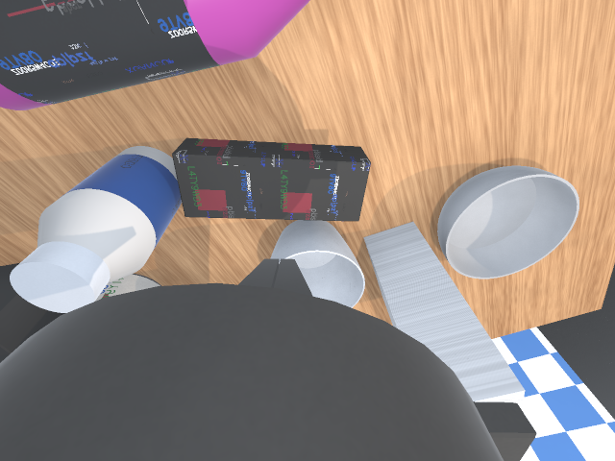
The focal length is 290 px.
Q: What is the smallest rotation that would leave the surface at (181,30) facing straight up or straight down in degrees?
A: 29 degrees
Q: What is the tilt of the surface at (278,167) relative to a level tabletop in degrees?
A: 0 degrees
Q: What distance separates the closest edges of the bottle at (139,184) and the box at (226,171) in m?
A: 0.005 m
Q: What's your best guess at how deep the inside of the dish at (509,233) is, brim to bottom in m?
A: 0.029 m
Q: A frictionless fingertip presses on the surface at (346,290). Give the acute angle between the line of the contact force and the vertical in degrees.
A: 81 degrees
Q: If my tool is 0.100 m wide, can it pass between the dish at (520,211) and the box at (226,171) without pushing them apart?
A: no
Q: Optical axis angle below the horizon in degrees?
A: 55 degrees
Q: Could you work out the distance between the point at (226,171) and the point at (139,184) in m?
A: 0.046 m
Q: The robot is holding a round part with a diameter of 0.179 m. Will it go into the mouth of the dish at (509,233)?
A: no
